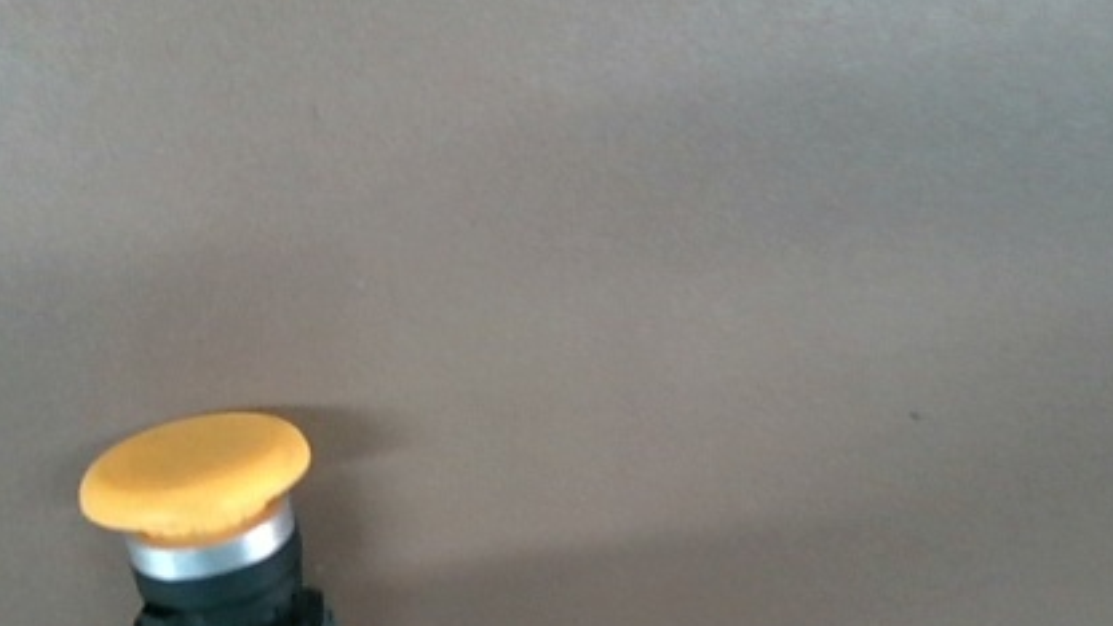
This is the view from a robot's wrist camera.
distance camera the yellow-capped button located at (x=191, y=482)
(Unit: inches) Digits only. 6.6
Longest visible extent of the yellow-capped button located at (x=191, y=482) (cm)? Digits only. 3.8
